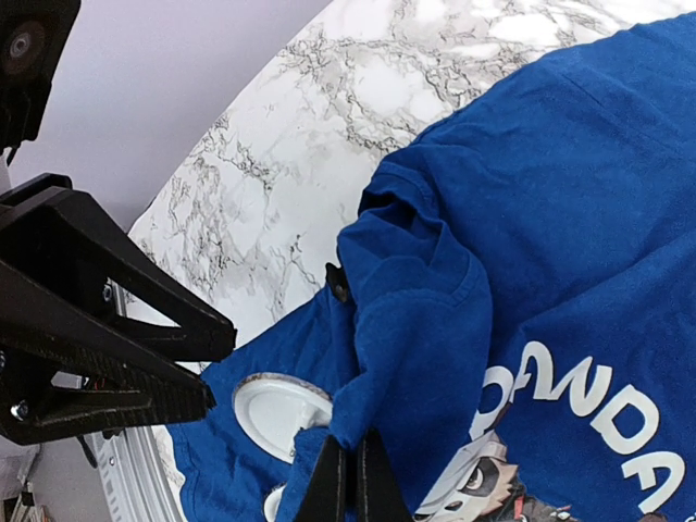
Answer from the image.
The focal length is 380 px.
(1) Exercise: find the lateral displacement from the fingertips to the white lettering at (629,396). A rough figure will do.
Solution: 12 cm right
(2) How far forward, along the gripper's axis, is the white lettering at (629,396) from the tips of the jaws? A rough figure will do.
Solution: 2 cm
